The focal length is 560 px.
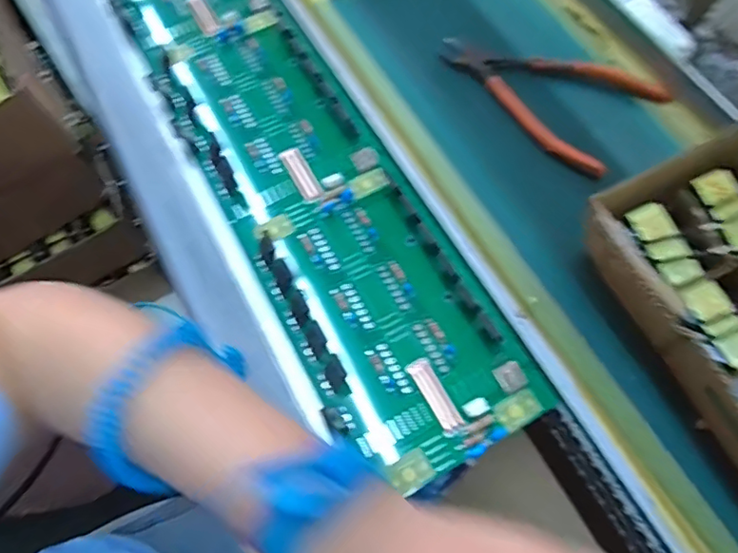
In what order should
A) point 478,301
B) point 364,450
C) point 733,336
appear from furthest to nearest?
point 478,301
point 364,450
point 733,336

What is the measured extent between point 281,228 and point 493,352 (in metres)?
0.162

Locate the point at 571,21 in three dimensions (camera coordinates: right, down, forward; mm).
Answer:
(158, -200, 435)

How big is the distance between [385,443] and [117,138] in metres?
0.276

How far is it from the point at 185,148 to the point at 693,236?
1.077 feet

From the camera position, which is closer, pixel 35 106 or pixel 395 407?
pixel 395 407

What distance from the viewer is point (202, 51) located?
0.441 metres

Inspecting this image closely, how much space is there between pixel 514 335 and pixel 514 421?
0.171 feet

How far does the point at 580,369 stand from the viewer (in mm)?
326

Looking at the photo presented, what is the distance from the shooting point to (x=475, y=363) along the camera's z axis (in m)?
0.336

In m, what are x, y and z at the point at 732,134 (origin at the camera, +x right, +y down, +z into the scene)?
(0.188, -0.074, 0.288)

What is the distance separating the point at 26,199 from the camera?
1.442 ft

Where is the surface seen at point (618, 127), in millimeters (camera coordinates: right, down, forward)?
(179, -107, 399)

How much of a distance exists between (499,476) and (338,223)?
218 mm

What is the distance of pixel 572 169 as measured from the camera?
1.240 ft

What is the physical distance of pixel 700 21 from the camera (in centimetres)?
51.0

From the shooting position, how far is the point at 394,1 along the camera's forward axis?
45.0 cm

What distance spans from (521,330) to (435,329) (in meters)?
0.053

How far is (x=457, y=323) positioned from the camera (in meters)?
0.347

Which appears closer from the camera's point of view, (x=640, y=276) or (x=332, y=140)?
(x=640, y=276)

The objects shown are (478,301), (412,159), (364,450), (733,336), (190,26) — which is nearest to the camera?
(733,336)

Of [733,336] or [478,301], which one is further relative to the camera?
[478,301]

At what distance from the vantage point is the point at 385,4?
1.472 feet
